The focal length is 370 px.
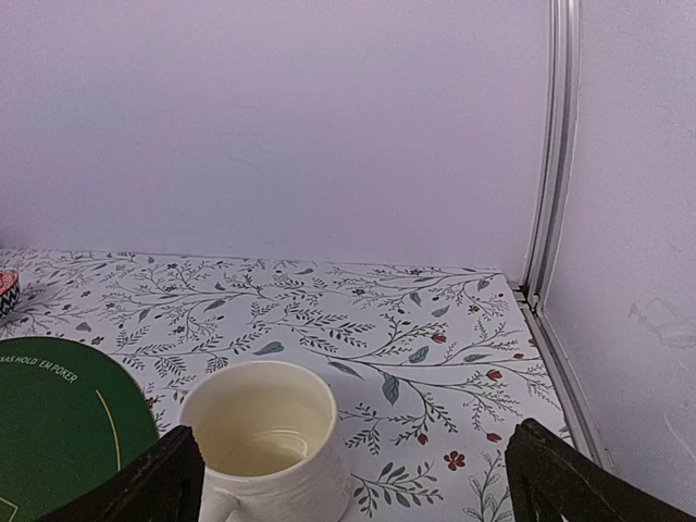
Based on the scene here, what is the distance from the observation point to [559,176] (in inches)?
16.22

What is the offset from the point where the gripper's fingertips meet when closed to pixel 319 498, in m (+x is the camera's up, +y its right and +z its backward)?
(-0.075, -0.018, -0.076)

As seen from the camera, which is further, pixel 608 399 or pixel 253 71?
pixel 253 71

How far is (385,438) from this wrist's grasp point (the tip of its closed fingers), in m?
0.19

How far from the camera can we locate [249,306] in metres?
0.43

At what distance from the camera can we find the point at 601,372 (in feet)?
0.99

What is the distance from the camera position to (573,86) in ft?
1.16

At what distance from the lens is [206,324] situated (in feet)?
1.30

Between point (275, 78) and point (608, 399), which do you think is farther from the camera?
point (275, 78)

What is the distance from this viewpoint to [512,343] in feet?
1.16

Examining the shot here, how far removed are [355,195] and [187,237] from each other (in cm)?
27.8

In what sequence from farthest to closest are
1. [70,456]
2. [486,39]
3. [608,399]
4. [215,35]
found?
[215,35] > [486,39] > [608,399] > [70,456]

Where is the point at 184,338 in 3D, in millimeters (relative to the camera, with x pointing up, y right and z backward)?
(-87, -181, -372)

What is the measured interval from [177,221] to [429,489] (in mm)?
510

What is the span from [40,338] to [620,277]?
65.5 centimetres

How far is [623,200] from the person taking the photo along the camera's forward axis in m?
0.28

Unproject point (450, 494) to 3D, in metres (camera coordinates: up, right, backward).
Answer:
(-0.159, 0.068, -0.210)

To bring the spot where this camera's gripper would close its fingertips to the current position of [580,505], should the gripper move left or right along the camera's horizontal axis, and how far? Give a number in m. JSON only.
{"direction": "right", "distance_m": 0.048}

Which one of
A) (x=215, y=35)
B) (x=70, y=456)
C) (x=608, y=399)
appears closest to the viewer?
(x=70, y=456)

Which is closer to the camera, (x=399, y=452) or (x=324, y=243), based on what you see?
(x=399, y=452)

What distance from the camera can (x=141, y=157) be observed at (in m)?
0.50

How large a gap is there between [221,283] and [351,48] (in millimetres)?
349

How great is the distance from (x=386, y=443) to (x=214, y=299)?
28.8 centimetres

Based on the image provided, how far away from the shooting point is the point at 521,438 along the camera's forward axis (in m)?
0.09

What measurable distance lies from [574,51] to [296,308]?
0.46 meters

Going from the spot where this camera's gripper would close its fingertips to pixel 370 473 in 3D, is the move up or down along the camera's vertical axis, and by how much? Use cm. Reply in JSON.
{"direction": "down", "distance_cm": 9.9}

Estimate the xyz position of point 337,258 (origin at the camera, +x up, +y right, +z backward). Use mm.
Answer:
(1, -18, -532)
